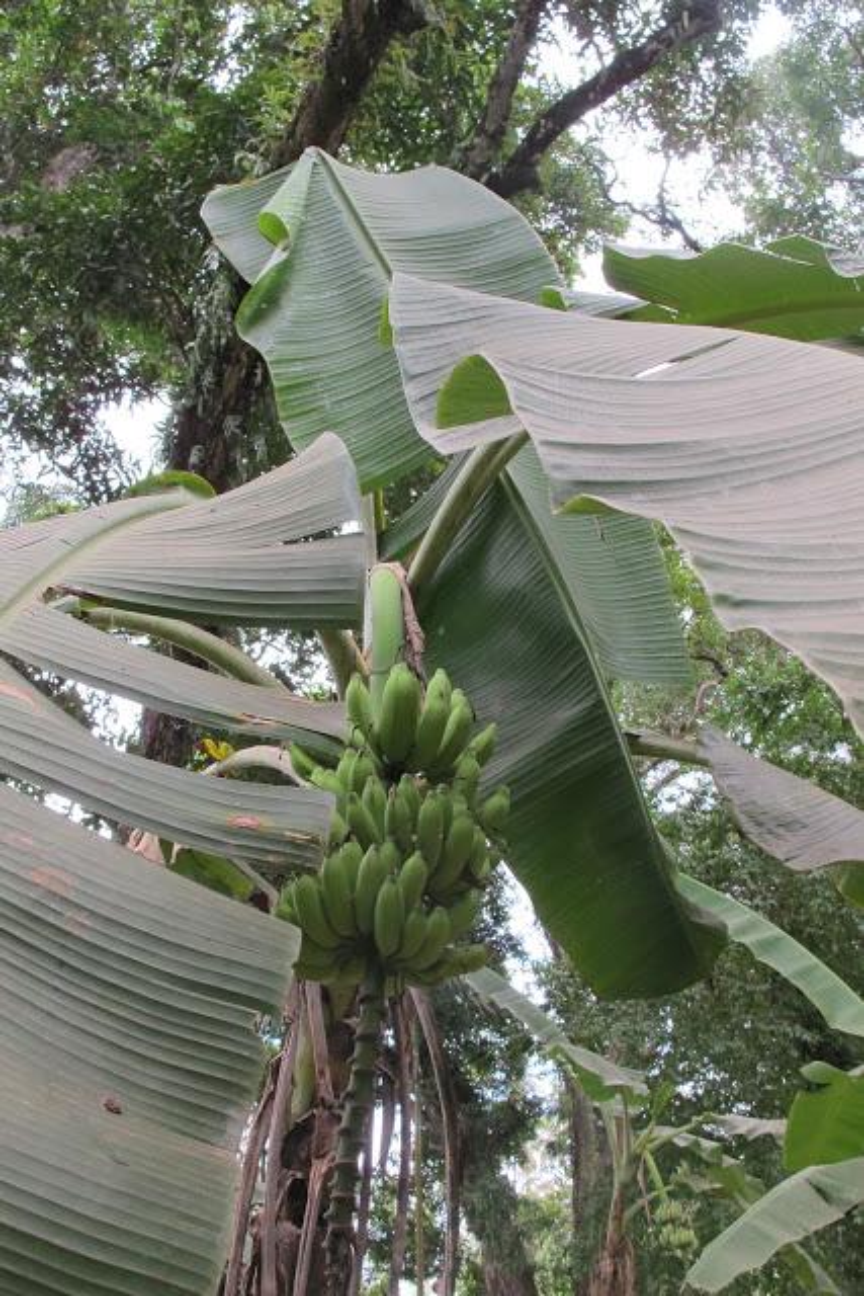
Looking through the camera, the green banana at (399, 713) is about 2.54 meters away.
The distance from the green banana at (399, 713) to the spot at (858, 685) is 0.94 meters.
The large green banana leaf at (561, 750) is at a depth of 3.27 meters.
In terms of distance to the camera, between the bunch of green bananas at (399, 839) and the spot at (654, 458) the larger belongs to the bunch of green bananas at (399, 839).
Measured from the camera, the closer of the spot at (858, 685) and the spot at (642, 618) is the spot at (858, 685).
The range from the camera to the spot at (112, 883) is 2.00 meters.
